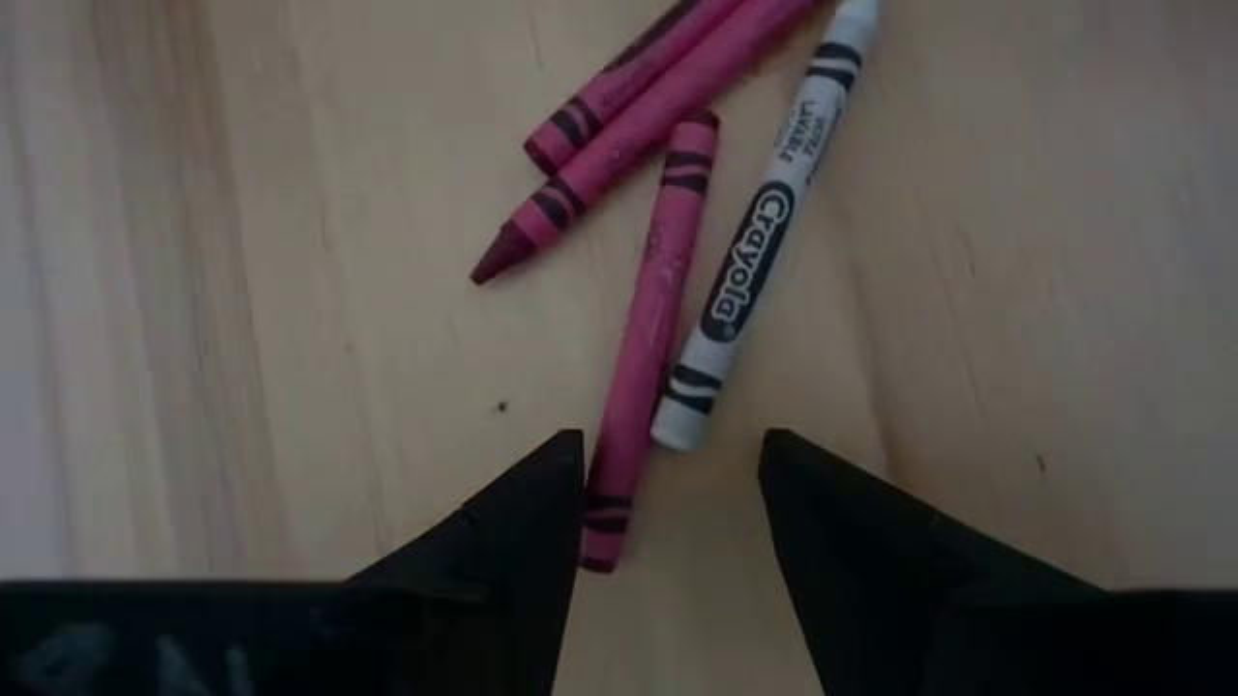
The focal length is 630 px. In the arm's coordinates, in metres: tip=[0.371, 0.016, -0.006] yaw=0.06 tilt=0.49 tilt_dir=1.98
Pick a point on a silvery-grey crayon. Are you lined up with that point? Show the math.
Silvery-grey crayon: pixel (761, 236)
Going straight down, the gripper lands at: (681, 463)
Gap right in the picture ≈ 0.014 m
Gap up in the picture ≈ 0.037 m
Picture right, in the arm's axes = (cos(yaw), sin(yaw)) = (cos(0.06), sin(0.06)) = (0.998, 0.060)
Picture up, in the arm's axes = (-sin(yaw), cos(yaw)) = (-0.060, 0.998)
Move = gap right × picture right + gap up × picture up = 0.014 × (0.998, 0.060) + 0.037 × (-0.060, 0.998) = (0.012, 0.038) m
New position = tip + move = (0.371, 0.016) + (0.012, 0.038) = (0.383, 0.054) m
Length of the move = √(0.012² + 0.038²) = 0.040 m
Lined up (within 0.02 m)? 0.040 ≥ 0.02, so no
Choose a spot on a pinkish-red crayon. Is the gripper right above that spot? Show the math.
Pinkish-red crayon: pixel (643, 348)
Going straight down, the gripper lands at: (681, 463)
Gap right in the picture ≈ -0.006 m
Gap up in the picture ≈ 0.019 m
Picture right, in the arm's axes = (cos(yaw), sin(yaw)) = (cos(0.06), sin(0.06)) = (0.998, 0.060)
Picture up, in the arm's axes = (-sin(yaw), cos(yaw)) = (-0.060, 0.998)
Move = gap right × picture right + gap up × picture up = -0.006 × (0.998, 0.060) + 0.019 × (-0.060, 0.998) = (-0.007, 0.019) m
New position = tip + move = (0.371, 0.016) + (-0.007, 0.019) = (0.364, 0.035) m
Length of the move = √((-0.007)² + 0.019²) = 0.02025 m
Lined up (within 0.02 m)? 0.02025 ≥ 0.02, so no
